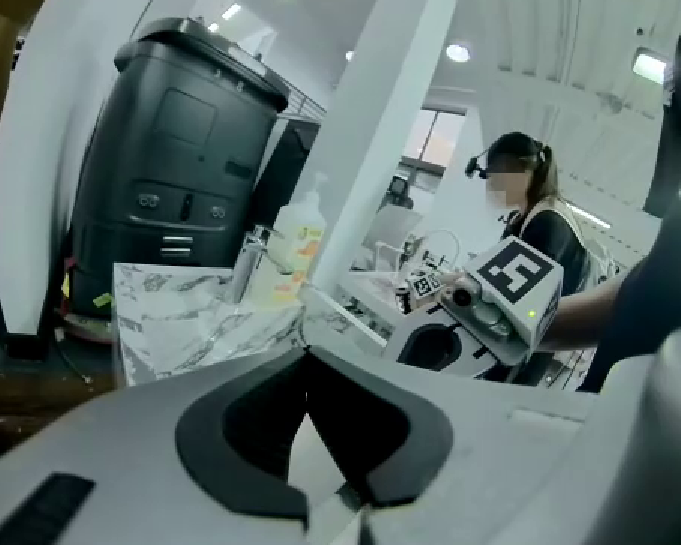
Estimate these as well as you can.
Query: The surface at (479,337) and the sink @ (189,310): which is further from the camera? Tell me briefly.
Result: The sink @ (189,310), I'd say.
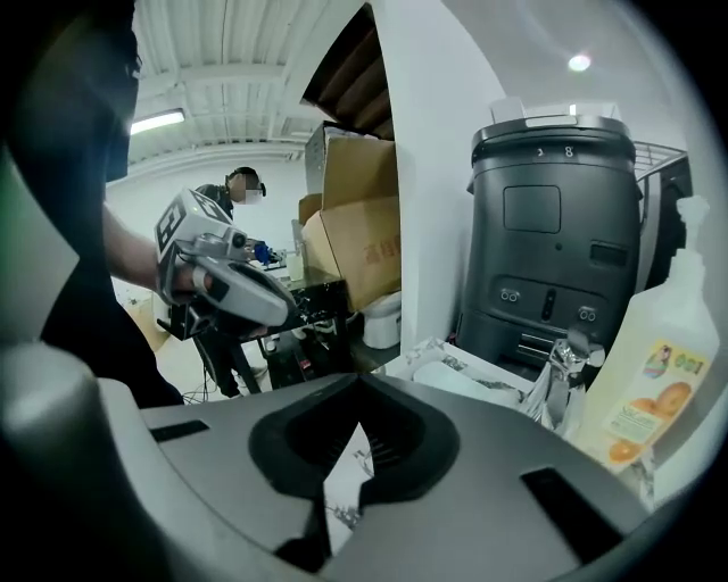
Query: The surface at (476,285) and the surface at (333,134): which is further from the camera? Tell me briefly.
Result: The surface at (333,134), I'd say.
